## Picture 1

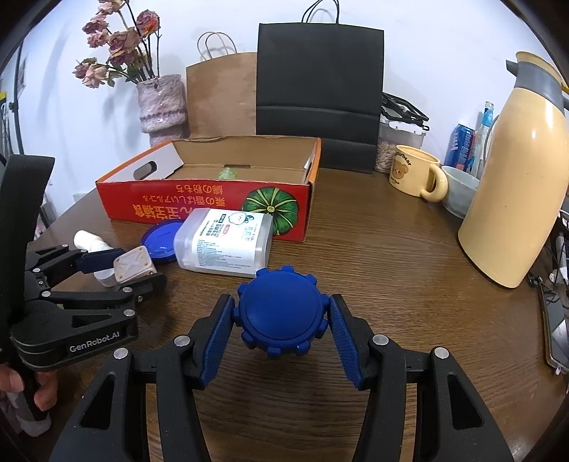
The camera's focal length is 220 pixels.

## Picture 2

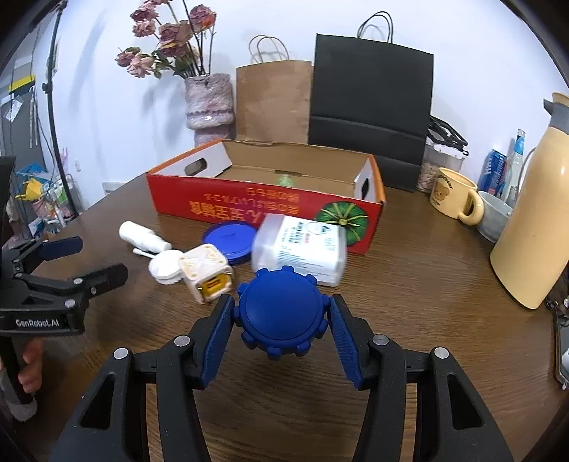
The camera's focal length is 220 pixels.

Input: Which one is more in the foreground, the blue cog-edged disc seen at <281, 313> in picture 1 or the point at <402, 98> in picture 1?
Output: The blue cog-edged disc seen at <281, 313> in picture 1.
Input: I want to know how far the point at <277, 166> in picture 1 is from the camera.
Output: 41.3 centimetres.
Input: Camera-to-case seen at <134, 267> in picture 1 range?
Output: 16.1 centimetres.
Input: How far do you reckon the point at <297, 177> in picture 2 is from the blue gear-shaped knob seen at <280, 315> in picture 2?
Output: 36.8 centimetres.
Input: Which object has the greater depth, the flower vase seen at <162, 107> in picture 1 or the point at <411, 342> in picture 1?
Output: The flower vase seen at <162, 107> in picture 1.
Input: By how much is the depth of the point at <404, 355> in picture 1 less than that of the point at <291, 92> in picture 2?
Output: 35.8 centimetres.
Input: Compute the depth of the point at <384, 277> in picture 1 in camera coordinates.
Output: 19.9 centimetres.
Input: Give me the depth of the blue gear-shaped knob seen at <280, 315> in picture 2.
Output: 10.5 centimetres.
